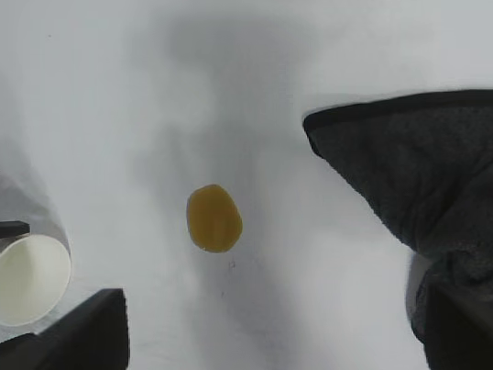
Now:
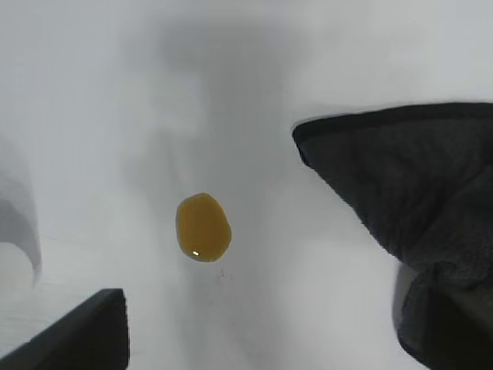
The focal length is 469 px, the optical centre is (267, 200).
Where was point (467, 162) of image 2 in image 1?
[482, 149]
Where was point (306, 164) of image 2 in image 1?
[317, 154]
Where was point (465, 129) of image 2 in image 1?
[480, 116]
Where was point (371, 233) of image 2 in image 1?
[384, 223]
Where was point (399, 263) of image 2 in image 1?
[413, 253]
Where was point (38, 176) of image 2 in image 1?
[48, 169]
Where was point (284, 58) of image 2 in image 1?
[294, 46]
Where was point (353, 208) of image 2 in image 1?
[365, 198]
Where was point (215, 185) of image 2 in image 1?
[225, 176]
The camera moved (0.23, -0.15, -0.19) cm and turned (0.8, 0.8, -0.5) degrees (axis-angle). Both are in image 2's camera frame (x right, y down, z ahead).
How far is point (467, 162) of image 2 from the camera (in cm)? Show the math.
Match in image 1: (482, 149)
Lens distortion: small
Corrected for the turn = (482, 149) rotated by (-0.8, -0.8, 0.5) degrees = (474, 158)
Parallax in x = 474 - 467 = 7 px, too small to triangulate
Depth: about 23.6 cm
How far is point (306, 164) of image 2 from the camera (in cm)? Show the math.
Match in image 1: (317, 154)
Lens distortion: small
Corrected for the turn = (317, 154) rotated by (-0.8, -0.8, 0.5) degrees = (311, 161)
Parallax in x = 311 - 306 = 5 px, too small to triangulate
Depth: about 26.3 cm
